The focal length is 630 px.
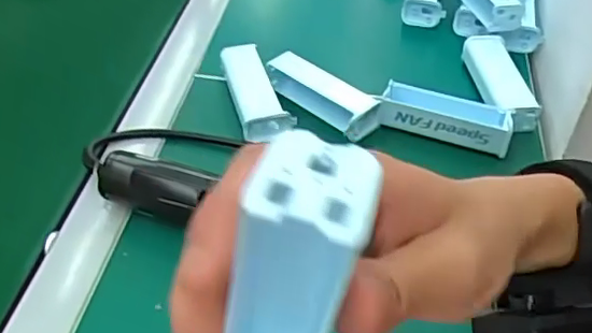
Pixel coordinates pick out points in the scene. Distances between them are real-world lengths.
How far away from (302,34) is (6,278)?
3.256ft

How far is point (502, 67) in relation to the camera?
1.853 ft

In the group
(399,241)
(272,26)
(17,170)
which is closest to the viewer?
(399,241)

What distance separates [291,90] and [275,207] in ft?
1.346

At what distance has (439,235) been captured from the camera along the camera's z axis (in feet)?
0.607

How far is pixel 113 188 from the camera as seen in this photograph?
0.427 m

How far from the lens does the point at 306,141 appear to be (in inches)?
5.78

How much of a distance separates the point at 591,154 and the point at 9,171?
1.358m

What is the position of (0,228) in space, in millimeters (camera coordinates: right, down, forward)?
(-692, 145, 1473)

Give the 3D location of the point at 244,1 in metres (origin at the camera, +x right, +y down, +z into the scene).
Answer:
(-0.071, -0.229, 0.870)

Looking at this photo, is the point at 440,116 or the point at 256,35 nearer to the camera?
the point at 440,116

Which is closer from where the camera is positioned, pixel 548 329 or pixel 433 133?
pixel 548 329

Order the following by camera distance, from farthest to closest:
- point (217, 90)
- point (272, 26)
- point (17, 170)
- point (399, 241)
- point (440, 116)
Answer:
point (17, 170) > point (272, 26) > point (217, 90) > point (440, 116) > point (399, 241)

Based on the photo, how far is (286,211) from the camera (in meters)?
0.127

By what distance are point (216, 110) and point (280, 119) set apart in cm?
9.9

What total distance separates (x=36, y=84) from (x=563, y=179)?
1.506 m

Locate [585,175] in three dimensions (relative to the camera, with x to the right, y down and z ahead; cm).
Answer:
(11.5, 0.4, 25.1)

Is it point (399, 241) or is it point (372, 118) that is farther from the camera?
point (372, 118)

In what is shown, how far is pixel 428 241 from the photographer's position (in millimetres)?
183

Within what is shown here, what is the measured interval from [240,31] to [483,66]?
0.426m

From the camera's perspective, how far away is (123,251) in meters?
0.414

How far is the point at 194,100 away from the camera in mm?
565

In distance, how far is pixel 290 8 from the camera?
87.5 cm
